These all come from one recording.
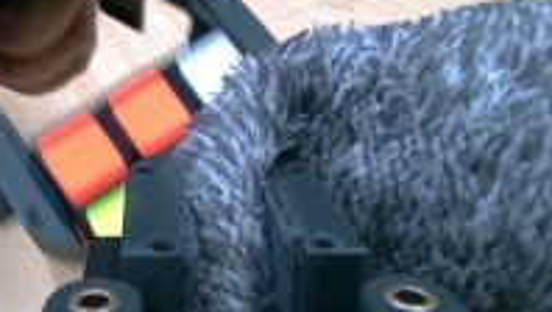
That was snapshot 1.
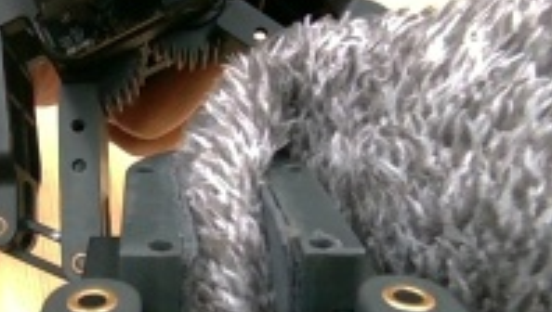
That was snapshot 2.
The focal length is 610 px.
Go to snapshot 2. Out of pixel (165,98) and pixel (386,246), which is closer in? pixel (386,246)
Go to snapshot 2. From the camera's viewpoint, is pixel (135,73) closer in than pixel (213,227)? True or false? false
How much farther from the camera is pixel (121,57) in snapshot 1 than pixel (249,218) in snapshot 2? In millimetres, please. 336 mm
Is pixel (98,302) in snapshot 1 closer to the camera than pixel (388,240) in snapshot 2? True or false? true
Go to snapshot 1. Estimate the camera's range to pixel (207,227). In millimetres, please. 87 mm
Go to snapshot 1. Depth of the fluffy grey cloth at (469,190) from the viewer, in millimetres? 96 mm
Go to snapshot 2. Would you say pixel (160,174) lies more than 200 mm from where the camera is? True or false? false
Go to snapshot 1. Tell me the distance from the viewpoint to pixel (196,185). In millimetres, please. 89 mm
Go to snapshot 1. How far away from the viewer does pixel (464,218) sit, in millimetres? 96 mm
